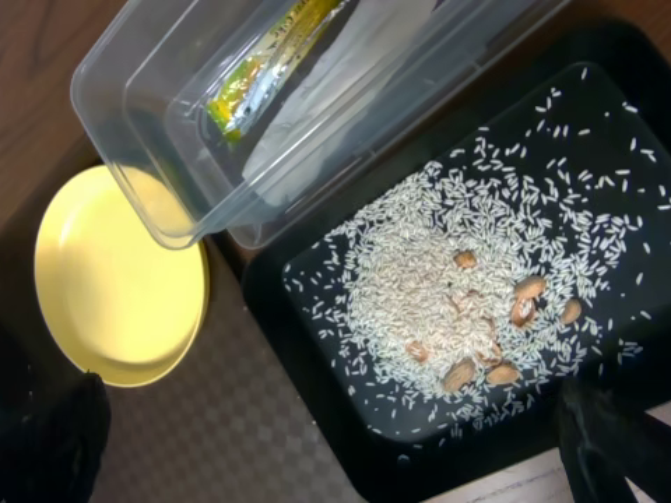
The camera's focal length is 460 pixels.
**Question:** Looking at this photo, what's the depth of the surface at (295, 50)? Round it.
**Answer:** About 12 inches.

**Question:** how far away is the surface at (283, 203) from the camera in this shot
Round it.
**Answer:** About 12 inches.

**Question:** What is the distance between the camera and the surface at (104, 303)? Round it.
**Answer:** About 16 inches.

**Question:** Under 7 inches from the camera, the surface at (576, 206)? Yes or no?
**Answer:** No.

**Question:** What depth does the camera see the surface at (235, 424) at? Round it.
**Answer:** About 14 inches.

**Question:** the depth at the surface at (639, 257)? Round it.
**Answer:** About 10 inches.

**Question:** What's the camera depth reading for the surface at (206, 189)? Round it.
**Answer:** About 13 inches.

**Question:** Could you work out the distance between the surface at (639, 257) and the surface at (206, 189)? Round it.
**Answer:** About 11 inches.

